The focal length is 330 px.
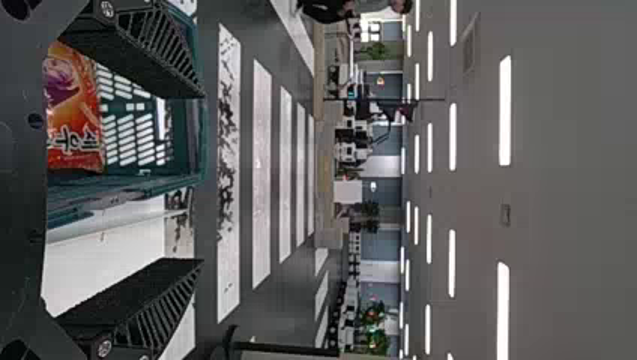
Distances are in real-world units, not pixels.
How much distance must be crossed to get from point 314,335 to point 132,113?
23.204 feet

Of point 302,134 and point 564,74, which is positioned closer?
point 564,74

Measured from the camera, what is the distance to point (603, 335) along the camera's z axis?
2210mm

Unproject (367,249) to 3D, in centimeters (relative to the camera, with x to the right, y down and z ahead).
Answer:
(212.5, 312.5, 1425.4)

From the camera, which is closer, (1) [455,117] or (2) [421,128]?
(1) [455,117]

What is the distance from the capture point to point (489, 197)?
4323 millimetres

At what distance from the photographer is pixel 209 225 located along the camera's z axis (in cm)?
230.0

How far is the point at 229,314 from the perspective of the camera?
2.629m

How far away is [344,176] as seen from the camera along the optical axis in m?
9.284

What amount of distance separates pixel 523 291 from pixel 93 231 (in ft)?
12.869

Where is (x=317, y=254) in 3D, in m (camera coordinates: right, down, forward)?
(-0.020, 1.639, 7.037)

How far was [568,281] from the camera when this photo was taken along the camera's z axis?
2587 millimetres

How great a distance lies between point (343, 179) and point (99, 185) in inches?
343.06

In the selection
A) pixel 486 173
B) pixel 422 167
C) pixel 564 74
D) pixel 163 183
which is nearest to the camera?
pixel 163 183

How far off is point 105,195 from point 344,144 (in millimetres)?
8940

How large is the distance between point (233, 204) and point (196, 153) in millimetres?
2360

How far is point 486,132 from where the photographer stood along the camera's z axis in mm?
4485

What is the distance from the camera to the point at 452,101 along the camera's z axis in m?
6.201

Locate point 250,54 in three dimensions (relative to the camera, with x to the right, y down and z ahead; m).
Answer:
(-0.638, -1.156, 3.024)

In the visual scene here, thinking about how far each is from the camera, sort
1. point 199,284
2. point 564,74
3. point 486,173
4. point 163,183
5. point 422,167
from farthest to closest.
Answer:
point 422,167, point 486,173, point 564,74, point 199,284, point 163,183

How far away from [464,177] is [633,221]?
3.468 meters

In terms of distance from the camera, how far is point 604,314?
2.204 meters

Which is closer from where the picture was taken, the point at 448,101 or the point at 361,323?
the point at 448,101
